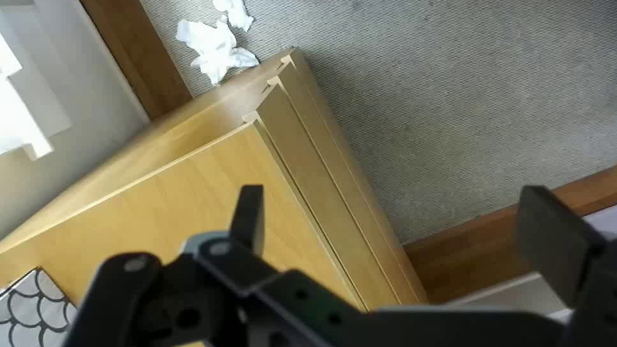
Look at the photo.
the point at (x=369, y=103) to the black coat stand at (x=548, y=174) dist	Not in frame
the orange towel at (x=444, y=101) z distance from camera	Can't see any orange towel
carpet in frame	Y
